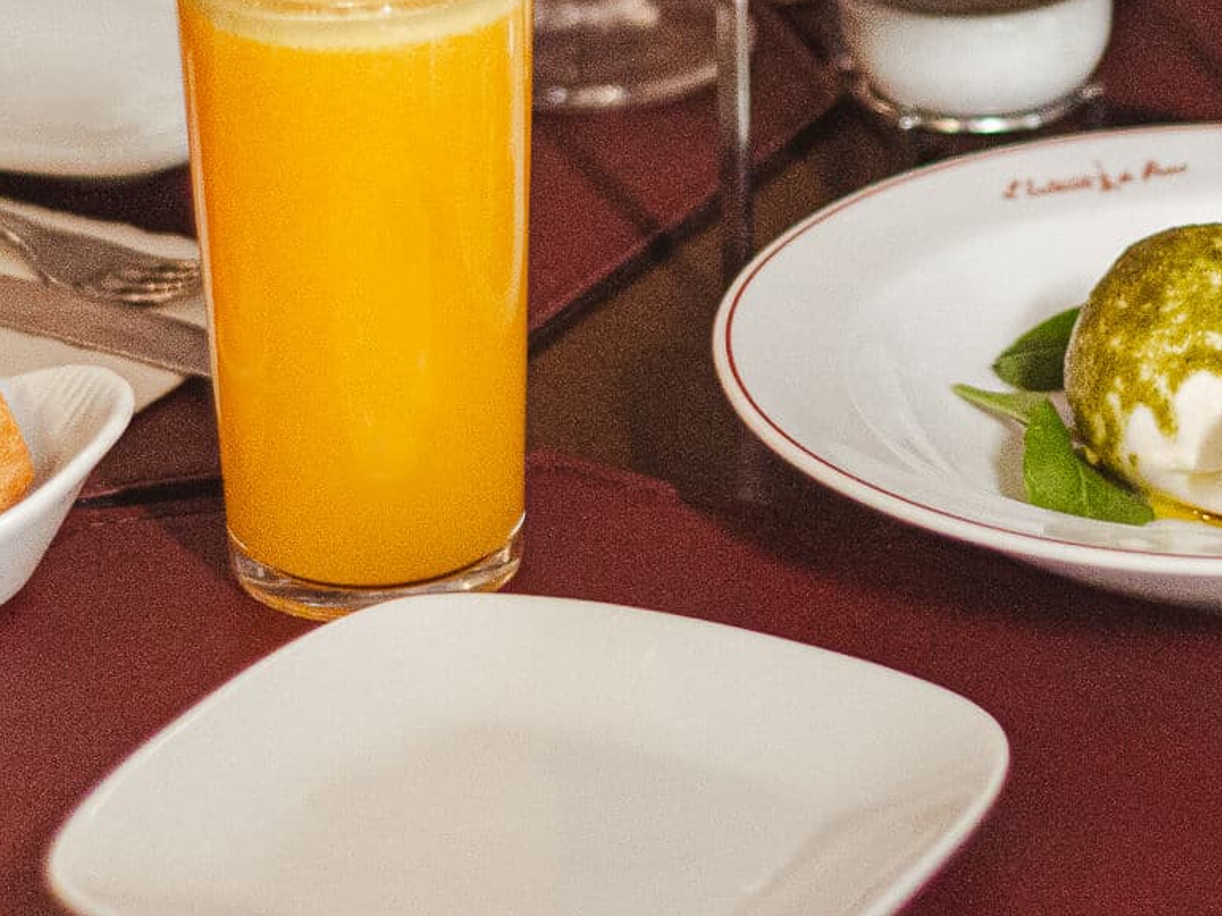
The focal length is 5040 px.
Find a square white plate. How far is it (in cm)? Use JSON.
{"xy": [534, 818], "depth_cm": 89.7}
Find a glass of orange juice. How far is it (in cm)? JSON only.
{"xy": [358, 232], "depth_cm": 96.8}
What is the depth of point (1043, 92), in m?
1.177
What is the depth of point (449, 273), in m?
0.979
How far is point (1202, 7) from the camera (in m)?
1.257
